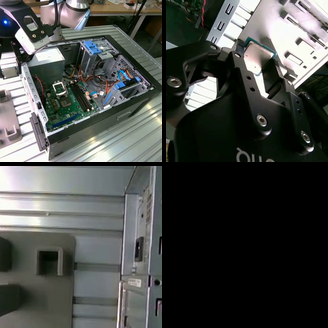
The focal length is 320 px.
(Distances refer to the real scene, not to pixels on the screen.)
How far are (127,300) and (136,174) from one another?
0.374ft

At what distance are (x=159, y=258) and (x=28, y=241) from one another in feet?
0.67

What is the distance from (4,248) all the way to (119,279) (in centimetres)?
13.5

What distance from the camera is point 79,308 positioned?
36.3 centimetres

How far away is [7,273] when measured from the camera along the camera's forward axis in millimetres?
364

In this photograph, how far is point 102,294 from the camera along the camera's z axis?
364 mm

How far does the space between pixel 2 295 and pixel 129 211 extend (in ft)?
0.56

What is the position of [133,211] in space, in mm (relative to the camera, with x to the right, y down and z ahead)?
(58, -38, 362)

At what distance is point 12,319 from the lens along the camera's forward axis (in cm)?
35.9

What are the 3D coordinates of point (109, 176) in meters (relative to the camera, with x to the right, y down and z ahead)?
(0.032, -0.080, 0.376)

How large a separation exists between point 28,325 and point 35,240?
9.8 centimetres

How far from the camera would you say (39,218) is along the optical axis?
0.38 metres

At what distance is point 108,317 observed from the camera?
14.19 inches

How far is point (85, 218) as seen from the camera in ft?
1.23

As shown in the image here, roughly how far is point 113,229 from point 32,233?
0.09m

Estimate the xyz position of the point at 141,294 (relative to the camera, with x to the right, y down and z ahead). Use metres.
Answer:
(0.042, 0.033, 0.215)

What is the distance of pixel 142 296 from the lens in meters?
0.21

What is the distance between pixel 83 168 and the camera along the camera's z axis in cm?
37.9
